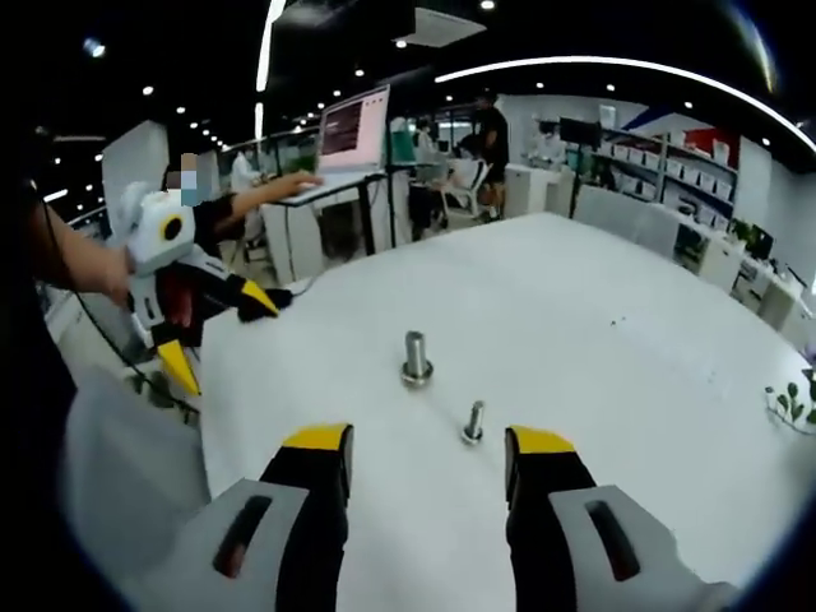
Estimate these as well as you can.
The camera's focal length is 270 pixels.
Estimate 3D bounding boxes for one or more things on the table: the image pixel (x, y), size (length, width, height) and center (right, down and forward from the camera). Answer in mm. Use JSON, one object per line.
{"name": "silver metal bolt", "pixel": [472, 434], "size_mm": [15, 14, 49], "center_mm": [57, 105, 215]}
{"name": "silver metal bolt", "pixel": [417, 370], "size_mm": [34, 19, 63], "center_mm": [10, 59, 277]}

